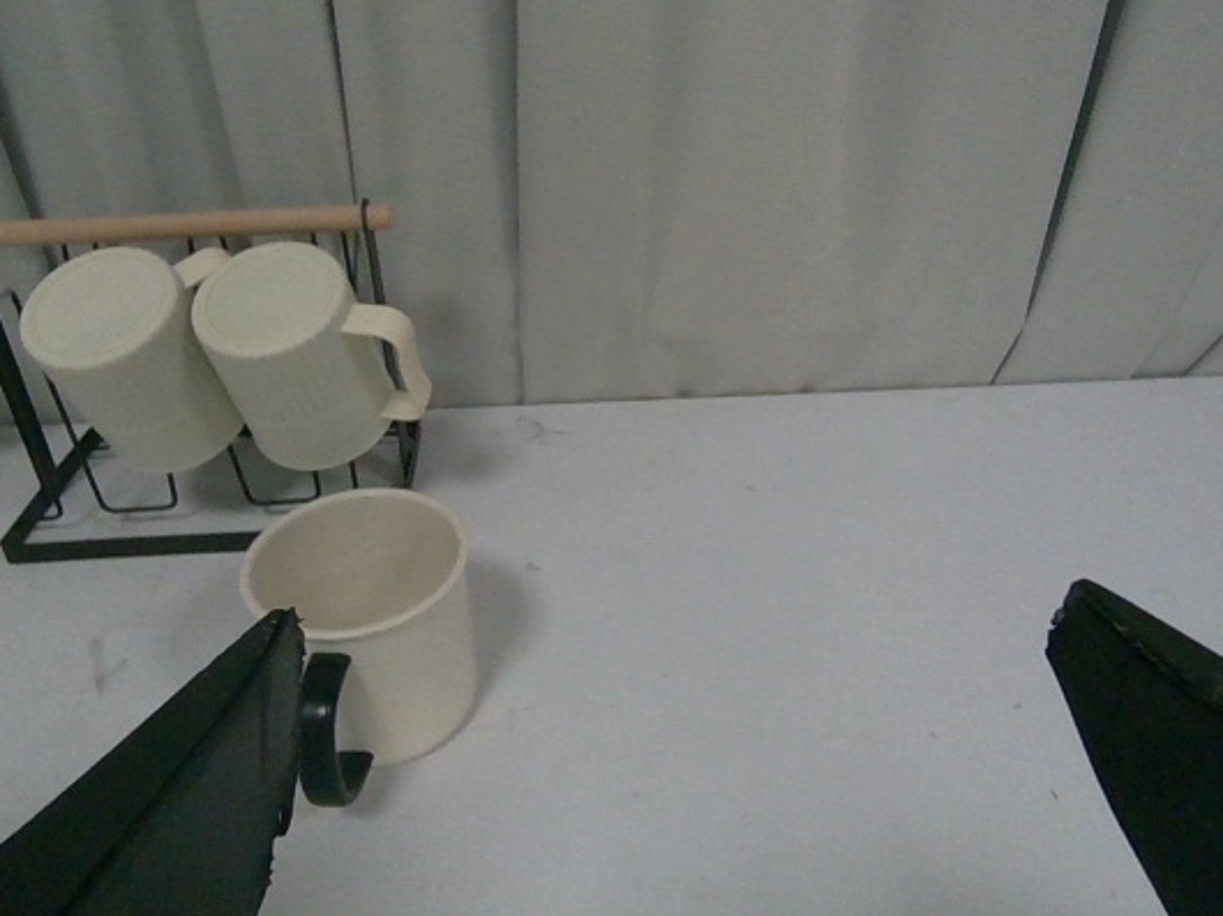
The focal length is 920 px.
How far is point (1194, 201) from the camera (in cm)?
55.4
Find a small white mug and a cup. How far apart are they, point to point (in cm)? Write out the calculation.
Small white mug: pixel (107, 321), depth ~ 42.7 cm
Cup: pixel (363, 559), depth ~ 43.5 cm
Difference across the image ~ 16.3 cm
Depth difference = 43.5 - 42.7 = 0.8 cm
Straight-line distance = sqrt(difference across the image**2 + depth difference**2) = sqrt(16.3**2 + 0.8**2) = 16.3 cm
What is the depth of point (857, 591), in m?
0.481
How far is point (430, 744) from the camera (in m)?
0.398
